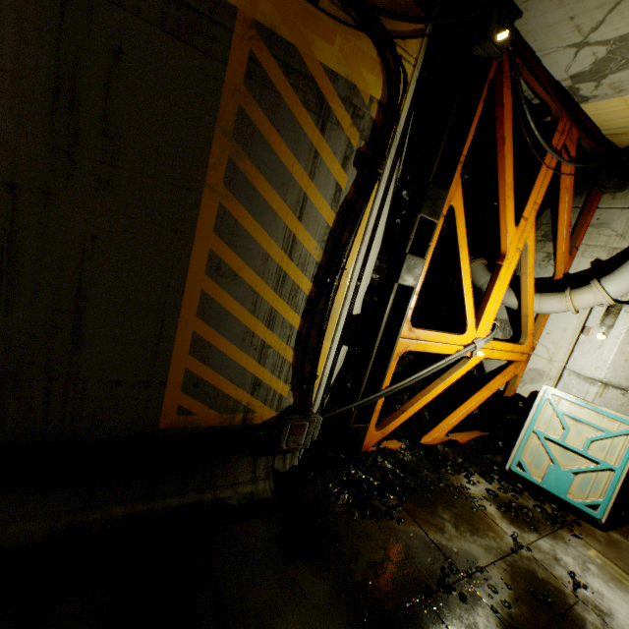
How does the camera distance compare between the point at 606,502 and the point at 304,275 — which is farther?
the point at 606,502

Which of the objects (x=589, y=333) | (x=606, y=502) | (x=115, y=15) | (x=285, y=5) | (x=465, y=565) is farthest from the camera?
(x=589, y=333)

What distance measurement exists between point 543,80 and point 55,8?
622 cm

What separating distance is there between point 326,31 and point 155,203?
254 cm

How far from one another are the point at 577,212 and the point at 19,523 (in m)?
10.9

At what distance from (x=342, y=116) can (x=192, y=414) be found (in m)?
4.00

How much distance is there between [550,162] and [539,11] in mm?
2475

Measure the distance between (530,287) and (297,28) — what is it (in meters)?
6.39

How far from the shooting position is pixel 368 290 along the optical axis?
22.5ft

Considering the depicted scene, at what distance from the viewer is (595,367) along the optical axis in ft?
20.8

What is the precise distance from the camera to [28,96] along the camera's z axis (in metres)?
2.45

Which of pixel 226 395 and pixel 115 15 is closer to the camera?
pixel 115 15

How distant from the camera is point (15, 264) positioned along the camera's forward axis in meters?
2.71

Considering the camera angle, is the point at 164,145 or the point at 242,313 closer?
the point at 164,145

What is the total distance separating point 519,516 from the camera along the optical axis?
5504 millimetres

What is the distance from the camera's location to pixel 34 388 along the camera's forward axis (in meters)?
3.05

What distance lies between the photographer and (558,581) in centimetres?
438

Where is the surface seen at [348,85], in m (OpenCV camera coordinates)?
(0.39, -2.61, 3.58)

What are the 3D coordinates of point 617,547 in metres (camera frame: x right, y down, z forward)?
(5.21, 4.01, 5.40)

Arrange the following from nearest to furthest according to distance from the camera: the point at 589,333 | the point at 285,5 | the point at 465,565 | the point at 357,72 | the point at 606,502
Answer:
1. the point at 285,5
2. the point at 357,72
3. the point at 465,565
4. the point at 606,502
5. the point at 589,333

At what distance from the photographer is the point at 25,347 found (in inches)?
115

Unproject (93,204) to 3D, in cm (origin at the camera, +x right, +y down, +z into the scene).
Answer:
(-199, -99, 284)

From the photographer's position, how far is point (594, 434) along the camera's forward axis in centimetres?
602
